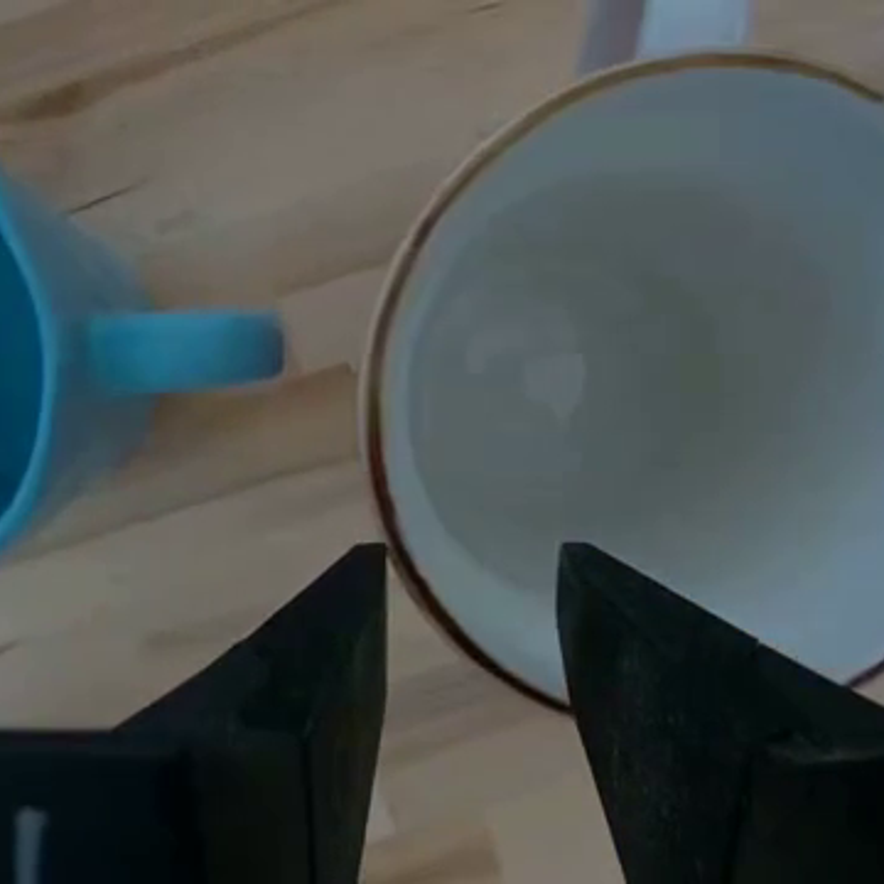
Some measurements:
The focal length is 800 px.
If something is placed just left of the pale mug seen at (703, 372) in the picture, is it on the side of the pale mug that faces the handle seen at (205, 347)?
Answer: Yes
Does nudging the pale mug toward the left edge of the picture mean closing in on the handle sideways?
Answer: Yes
